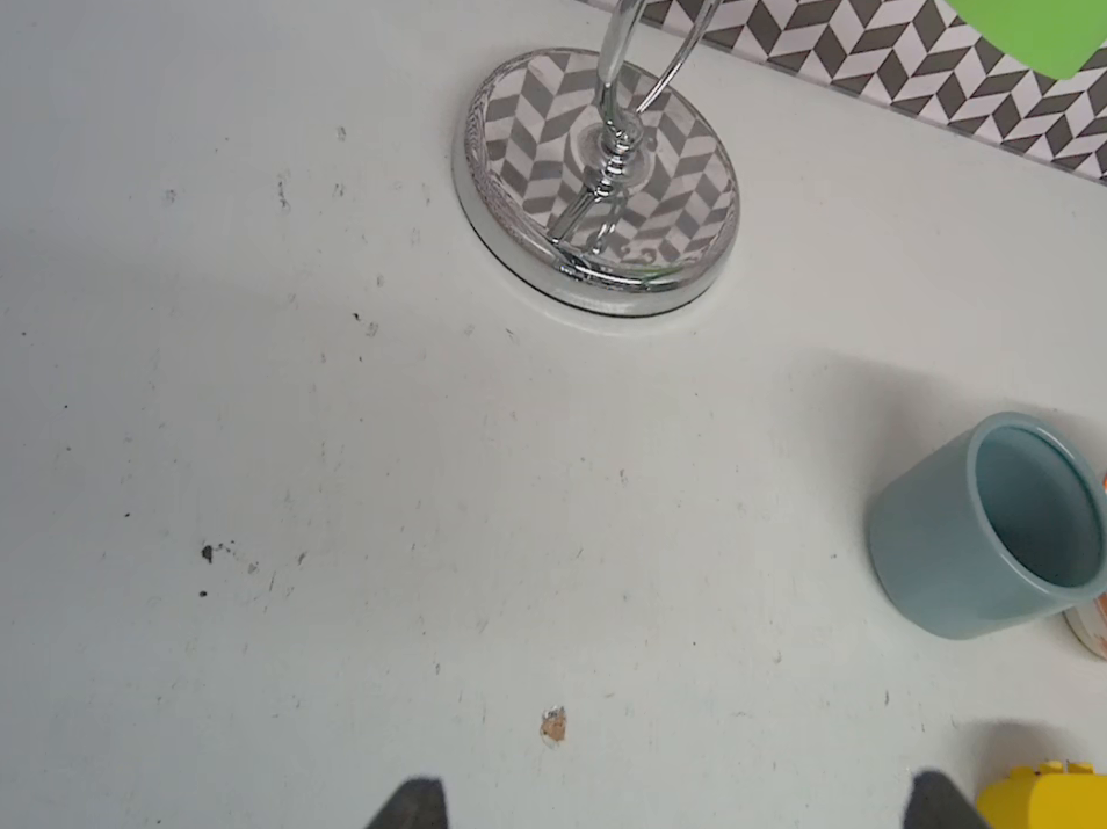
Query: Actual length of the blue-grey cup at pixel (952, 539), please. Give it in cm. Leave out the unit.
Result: 9.8
